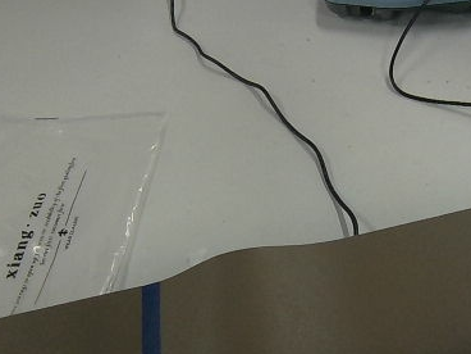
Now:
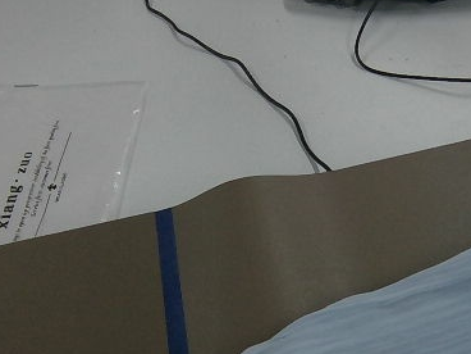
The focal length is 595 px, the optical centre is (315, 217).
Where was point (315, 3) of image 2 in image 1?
[349, 17]
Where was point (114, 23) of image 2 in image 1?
[139, 47]
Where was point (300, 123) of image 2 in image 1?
[325, 159]
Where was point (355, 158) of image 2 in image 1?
[382, 201]
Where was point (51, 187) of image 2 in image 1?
[62, 233]
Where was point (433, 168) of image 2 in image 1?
[457, 238]
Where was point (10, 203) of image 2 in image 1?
[21, 250]
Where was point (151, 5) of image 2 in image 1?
[177, 26]
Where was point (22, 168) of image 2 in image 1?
[34, 211]
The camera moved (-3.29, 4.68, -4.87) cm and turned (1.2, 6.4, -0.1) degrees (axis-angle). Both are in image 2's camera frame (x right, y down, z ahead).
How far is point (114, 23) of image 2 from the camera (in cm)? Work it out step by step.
Same point in image 1: (139, 47)
Lens distortion: small
Without the rotation = (139, 47) rotated by (-1.2, -6.4, 0.1) degrees = (66, 53)
Shift in x = 66 - 114 = -48 px
Pixels from centre = 66 - 315 = -249 px
Depth = (focal length * move right - pixels from centre * move ahead) / shift = (595 * (-3.29) - (-249) * (-4.87)) / (-48) = (-1957.55 - 1212.63) / (-48) = -3170.18 / (-48) = 66.0 cm
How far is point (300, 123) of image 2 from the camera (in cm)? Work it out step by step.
Same point in image 1: (325, 159)
Lens distortion: small
Without the rotation = (325, 159) rotated by (-1.2, -6.4, 0.1) degrees = (258, 171)
Shift in y = 171 - 123 = 48 px
Pixels from centre = 171 - 217 = -46 px
Depth = (focal length * move down - pixels from centre * move ahead) / shift = (595 * 4.68 - (-46) * (-4.87)) / 48 = (2784.6 - 224.02) / 48 = 2560.58 / 48 = 53.3 cm
